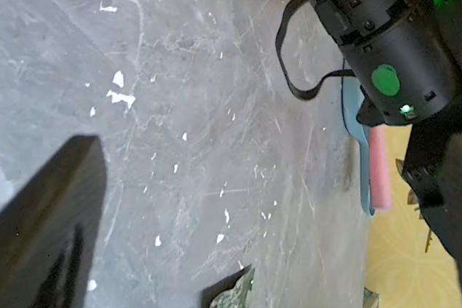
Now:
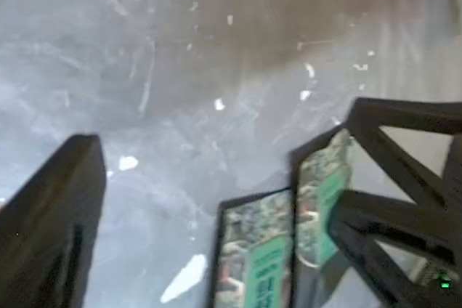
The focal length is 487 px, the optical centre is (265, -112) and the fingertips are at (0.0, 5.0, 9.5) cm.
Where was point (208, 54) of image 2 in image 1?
[156, 197]
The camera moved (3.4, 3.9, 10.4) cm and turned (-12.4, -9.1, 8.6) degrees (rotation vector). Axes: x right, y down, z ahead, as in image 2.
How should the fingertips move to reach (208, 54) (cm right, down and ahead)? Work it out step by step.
In image 1: (156, 197)
Lens distortion: small
Without the rotation = (156, 197) rotated by (12.4, 9.1, -8.6) degrees = (276, 68)
Parallax in x = 276 - 208 = 68 px
Pixels from centre = 276 - 265 = 11 px
Depth = (focal length * move right - pixels from centre * move ahead) / parallax = (487 * 3.4 - 11 * 10.4) / 68 = (1655.8 - 114.4) / 68 = 1541.4 / 68 = 22.7 cm
Right of the camera ≈ -2.7 cm
Down from the camera ≈ 7.3 cm
Offset = (right, down, depth) - fingertips = (-2.7, 7.3, 22.7) - (0.0, 5.0, 9.5) = (-2.7, 2.3, 13.2) cm
Between the fingers? no
